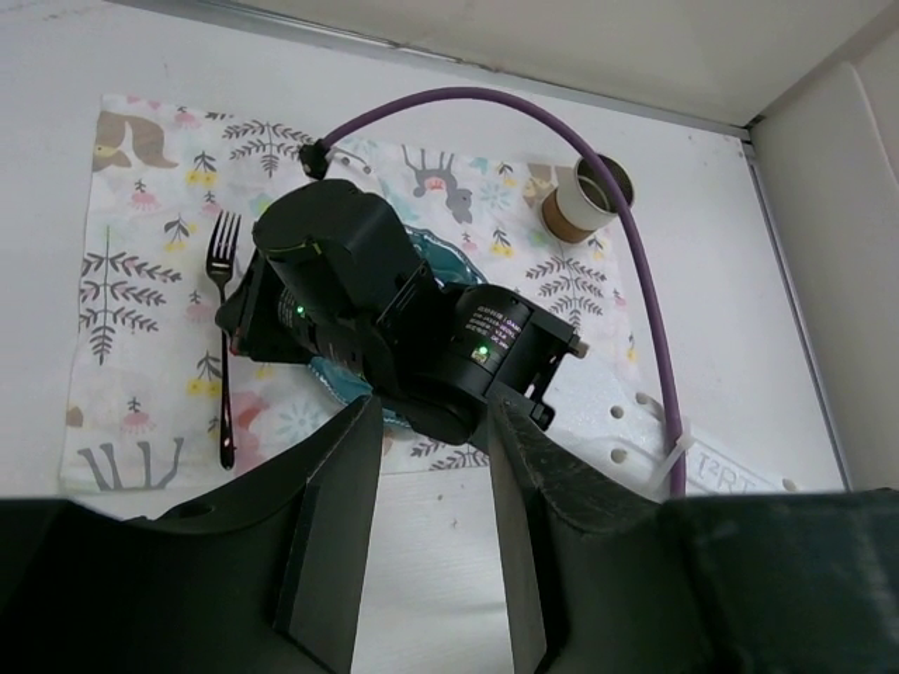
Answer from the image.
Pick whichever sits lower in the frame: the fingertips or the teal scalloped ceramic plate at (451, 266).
The fingertips
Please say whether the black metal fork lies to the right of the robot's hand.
No
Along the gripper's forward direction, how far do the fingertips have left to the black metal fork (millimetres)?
Roughly 294 mm
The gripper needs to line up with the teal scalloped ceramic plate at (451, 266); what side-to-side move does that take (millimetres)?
Right: 5 mm
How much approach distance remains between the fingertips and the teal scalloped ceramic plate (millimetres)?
Roughly 333 mm
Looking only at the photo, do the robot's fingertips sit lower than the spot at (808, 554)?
No
